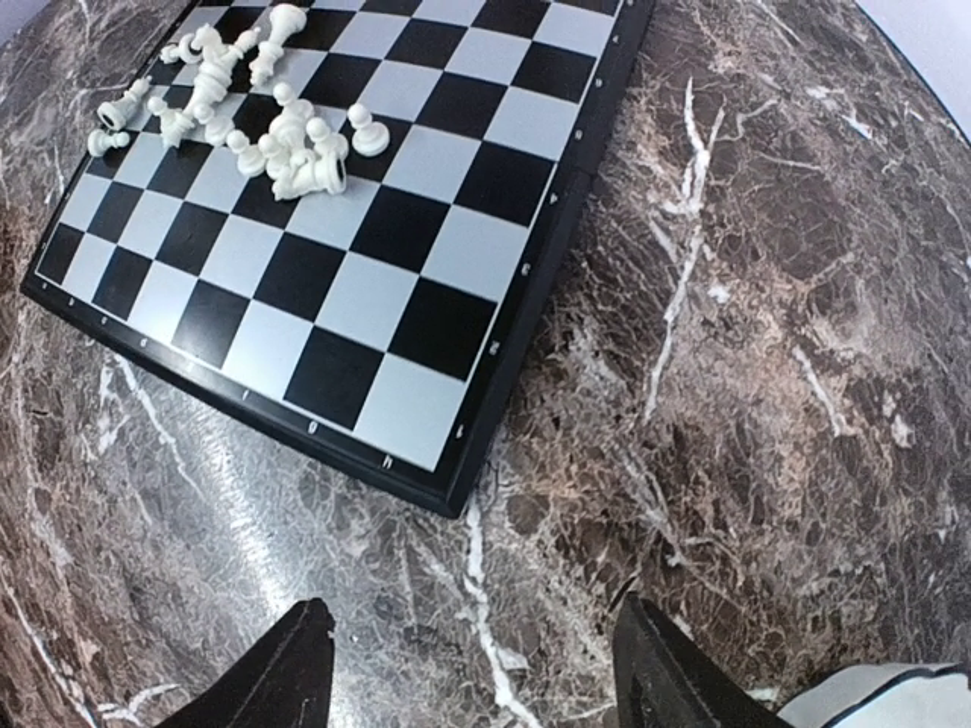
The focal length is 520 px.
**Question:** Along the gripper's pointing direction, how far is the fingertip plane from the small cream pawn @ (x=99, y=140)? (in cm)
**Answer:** 19.4 cm

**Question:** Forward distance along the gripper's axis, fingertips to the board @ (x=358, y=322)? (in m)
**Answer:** 0.117 m

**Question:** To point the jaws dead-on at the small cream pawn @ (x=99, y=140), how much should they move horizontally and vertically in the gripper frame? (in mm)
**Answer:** left by 212 mm / up by 106 mm

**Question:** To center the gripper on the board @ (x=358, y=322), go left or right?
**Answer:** left

